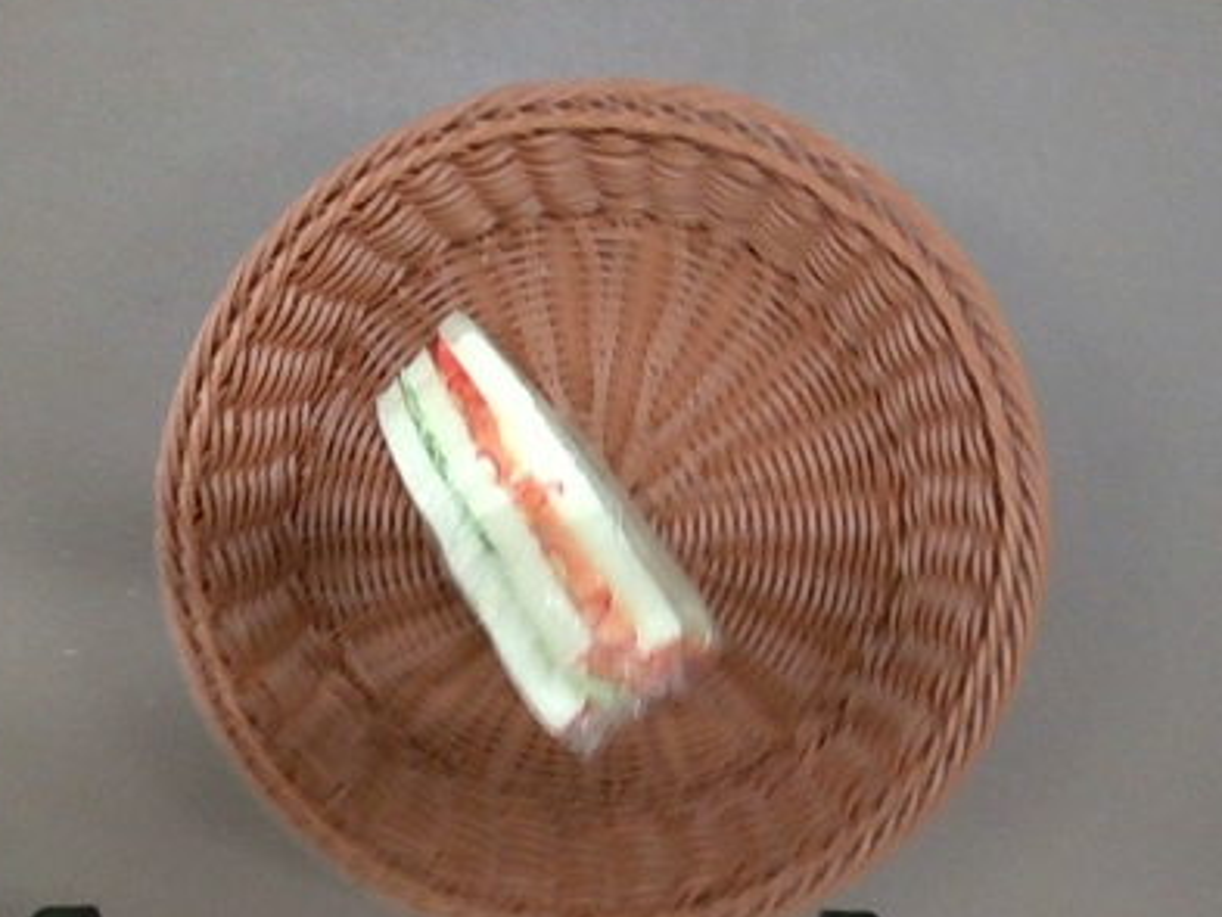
Prompt: For a two-finger grasp, how wide is the sandwich? [centimeters] Number only.
Response: 5.4

Prompt: Need the farther of the sandwich and the basket from the camera.
Response: basket

